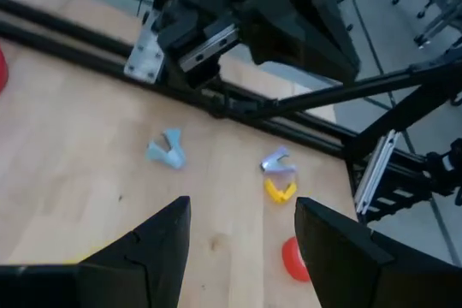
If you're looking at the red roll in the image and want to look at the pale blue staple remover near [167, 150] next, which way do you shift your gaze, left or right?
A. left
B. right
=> A
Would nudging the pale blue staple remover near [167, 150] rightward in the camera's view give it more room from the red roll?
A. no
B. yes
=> A
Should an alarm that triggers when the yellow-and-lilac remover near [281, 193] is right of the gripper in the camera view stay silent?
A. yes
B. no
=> B
